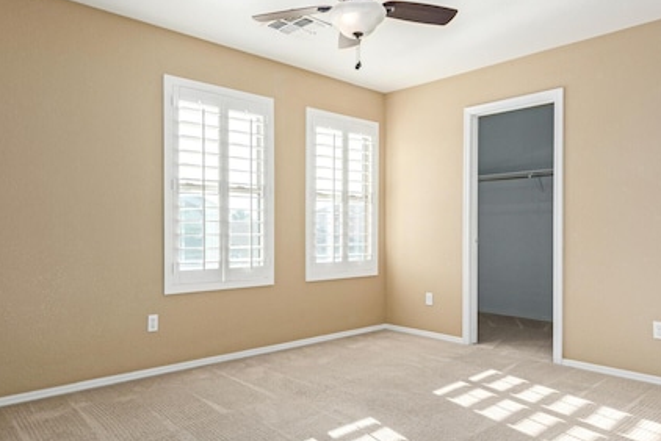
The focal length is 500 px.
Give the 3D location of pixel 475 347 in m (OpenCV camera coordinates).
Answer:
(1.39, 1.23, 4.81)

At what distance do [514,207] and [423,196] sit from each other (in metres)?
1.78

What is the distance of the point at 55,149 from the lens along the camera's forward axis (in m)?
3.39

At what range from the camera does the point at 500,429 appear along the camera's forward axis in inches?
113

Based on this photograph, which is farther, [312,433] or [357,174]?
[357,174]

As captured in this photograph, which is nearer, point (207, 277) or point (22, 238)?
point (22, 238)

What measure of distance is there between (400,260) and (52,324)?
3537 millimetres

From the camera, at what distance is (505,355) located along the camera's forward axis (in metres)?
4.53

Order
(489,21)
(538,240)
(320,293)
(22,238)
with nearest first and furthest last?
1. (22,238)
2. (489,21)
3. (320,293)
4. (538,240)

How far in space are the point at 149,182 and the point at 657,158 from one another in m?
3.88

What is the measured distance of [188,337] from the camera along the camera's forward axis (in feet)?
13.3

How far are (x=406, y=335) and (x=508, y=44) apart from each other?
120 inches

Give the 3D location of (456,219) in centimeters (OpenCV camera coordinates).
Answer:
(128, -1, 510)

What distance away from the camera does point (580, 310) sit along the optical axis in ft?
13.9

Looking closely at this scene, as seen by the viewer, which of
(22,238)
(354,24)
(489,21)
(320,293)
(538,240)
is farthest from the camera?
(538,240)

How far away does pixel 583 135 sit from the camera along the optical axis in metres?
4.22

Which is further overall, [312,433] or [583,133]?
[583,133]

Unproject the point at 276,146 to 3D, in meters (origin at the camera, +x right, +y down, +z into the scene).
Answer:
(-0.51, -0.70, 4.67)

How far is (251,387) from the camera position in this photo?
358cm

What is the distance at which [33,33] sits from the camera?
3.31 meters

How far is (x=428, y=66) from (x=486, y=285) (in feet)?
10.7

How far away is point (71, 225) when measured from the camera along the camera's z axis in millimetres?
3457

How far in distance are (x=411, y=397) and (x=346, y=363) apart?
939 millimetres
